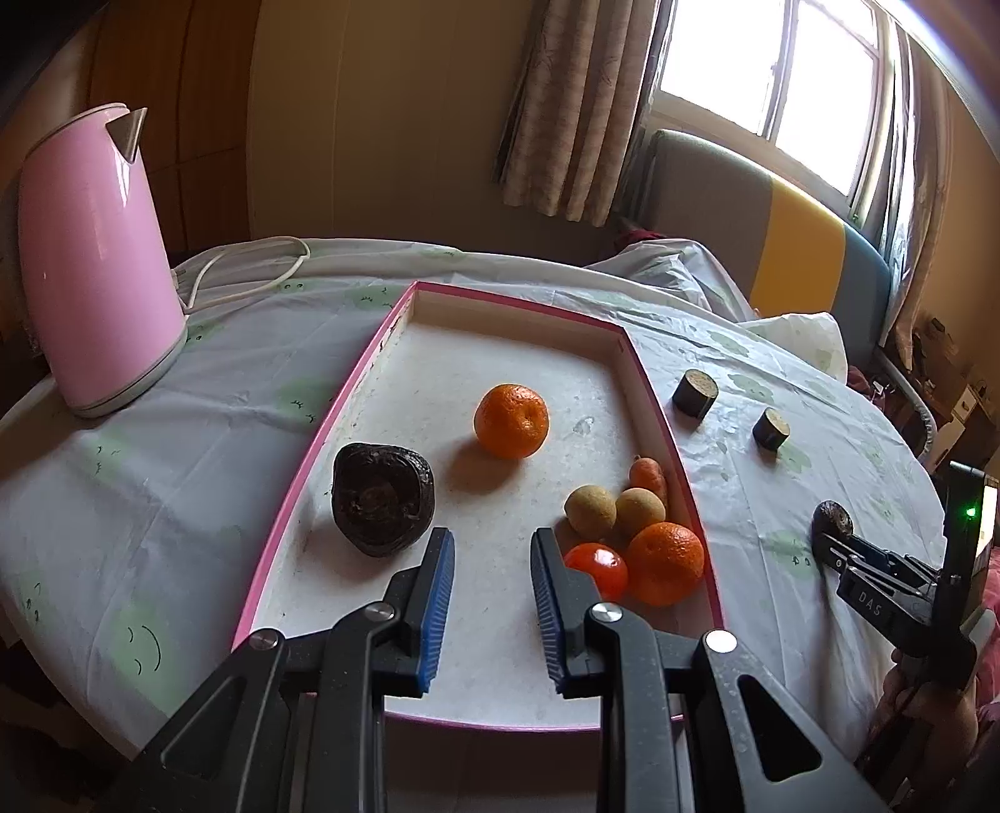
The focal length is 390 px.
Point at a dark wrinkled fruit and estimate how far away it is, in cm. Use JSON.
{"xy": [383, 486], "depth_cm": 15.5}
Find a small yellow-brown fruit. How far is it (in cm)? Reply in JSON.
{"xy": [588, 509], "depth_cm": 17.8}
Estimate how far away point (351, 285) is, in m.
0.342
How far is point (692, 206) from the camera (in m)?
0.817
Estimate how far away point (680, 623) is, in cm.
15.6
